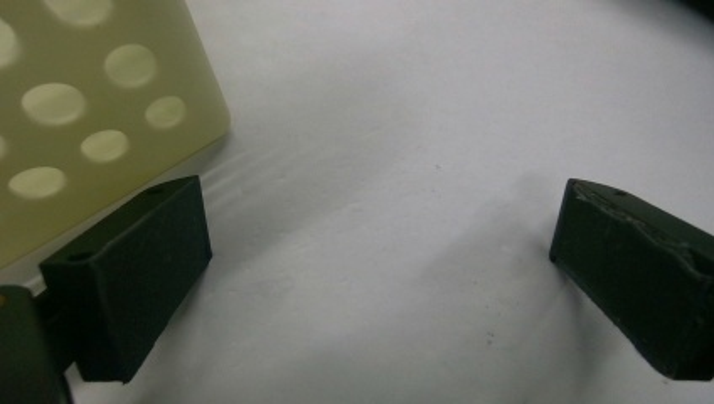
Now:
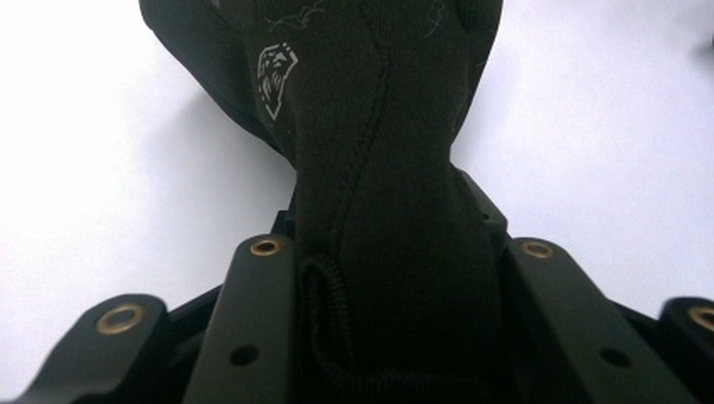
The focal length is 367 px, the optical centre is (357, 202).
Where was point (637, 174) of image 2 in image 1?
out of view
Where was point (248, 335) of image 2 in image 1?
on the gripper
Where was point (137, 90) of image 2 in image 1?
out of view
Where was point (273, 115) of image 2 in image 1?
out of view
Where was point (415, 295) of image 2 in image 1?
out of view
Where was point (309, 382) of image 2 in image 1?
out of view
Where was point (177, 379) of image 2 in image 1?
out of view
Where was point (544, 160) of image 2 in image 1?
out of view
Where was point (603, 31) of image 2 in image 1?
out of view
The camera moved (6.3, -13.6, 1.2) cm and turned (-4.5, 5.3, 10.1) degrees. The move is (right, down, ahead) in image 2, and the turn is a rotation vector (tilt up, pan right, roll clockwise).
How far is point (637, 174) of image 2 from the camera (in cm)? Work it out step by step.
In image 1: out of view, so can't triangulate
Depth by eye: about 15.2 cm
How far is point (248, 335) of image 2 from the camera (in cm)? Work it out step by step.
In image 1: it moves with the camera, so can't triangulate
Depth by eye: about 5.5 cm
